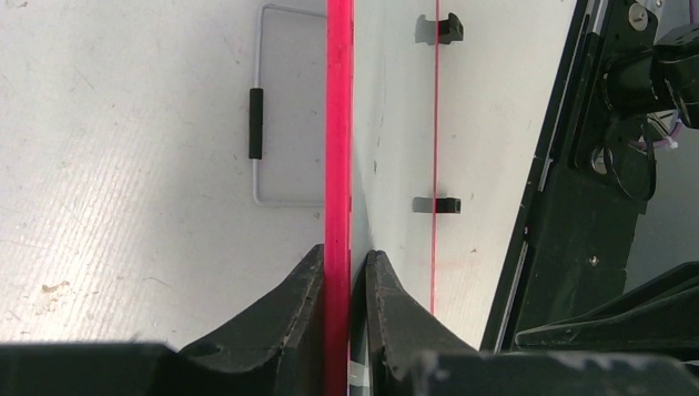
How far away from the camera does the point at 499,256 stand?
17.92 inches

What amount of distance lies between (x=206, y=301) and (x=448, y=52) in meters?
0.292

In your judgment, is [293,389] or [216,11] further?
[216,11]

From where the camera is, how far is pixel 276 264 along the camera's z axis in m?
0.376

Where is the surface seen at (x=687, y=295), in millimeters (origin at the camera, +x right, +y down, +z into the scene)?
(99, 28, 135)

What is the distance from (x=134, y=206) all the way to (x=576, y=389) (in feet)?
1.140

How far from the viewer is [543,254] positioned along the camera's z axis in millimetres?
475

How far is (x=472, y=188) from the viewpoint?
17.39 inches

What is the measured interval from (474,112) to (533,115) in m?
0.071

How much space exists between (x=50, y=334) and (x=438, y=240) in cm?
30.3

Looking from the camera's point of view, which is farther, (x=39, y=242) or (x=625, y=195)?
(x=625, y=195)

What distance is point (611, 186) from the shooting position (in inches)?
19.74

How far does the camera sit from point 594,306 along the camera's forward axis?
49.8 cm

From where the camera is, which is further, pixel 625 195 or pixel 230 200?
pixel 625 195

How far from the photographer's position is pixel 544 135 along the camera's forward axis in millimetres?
473

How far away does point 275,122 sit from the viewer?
1.221 ft

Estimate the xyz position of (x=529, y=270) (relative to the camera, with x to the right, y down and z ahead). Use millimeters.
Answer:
(180, 72, 471)
